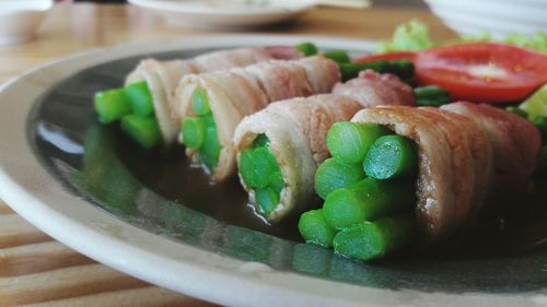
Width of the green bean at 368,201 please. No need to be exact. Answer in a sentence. A grasp on the green bean at 368,201 requires a jaw opening of about 1 cm.
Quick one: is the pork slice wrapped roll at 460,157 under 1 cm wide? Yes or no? No.
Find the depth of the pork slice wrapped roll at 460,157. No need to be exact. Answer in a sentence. Measured from the camera, the pork slice wrapped roll at 460,157 is 24 cm away.
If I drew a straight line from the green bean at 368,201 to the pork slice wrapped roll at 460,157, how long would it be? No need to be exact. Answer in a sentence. The Euclidean distance from the green bean at 368,201 to the pork slice wrapped roll at 460,157 measures 3 cm.
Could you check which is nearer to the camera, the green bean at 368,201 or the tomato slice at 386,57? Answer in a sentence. Looking at the green bean at 368,201 and the tomato slice at 386,57, what sits nearer the lens is the green bean.
